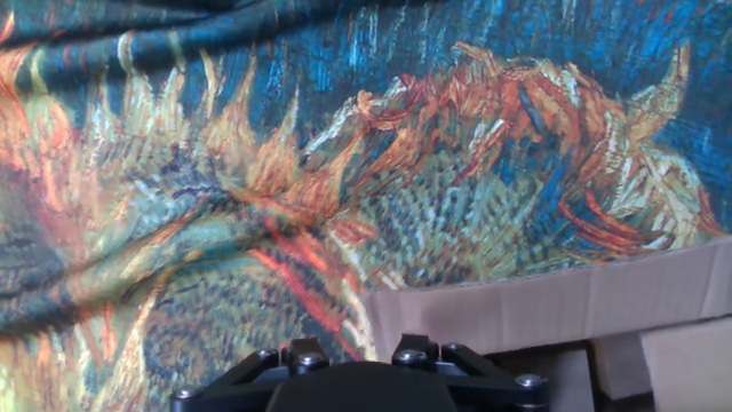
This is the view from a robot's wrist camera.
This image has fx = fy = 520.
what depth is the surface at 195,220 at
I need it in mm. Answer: Looks like 399 mm.
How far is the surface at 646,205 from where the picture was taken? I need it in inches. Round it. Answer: 16 in, roughly.
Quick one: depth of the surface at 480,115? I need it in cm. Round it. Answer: Depth: 40 cm.
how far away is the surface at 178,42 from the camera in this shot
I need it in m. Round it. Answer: The depth is 0.38 m.
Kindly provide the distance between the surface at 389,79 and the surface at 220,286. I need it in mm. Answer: About 222 mm, straight-line.
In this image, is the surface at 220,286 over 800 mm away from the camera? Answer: No.
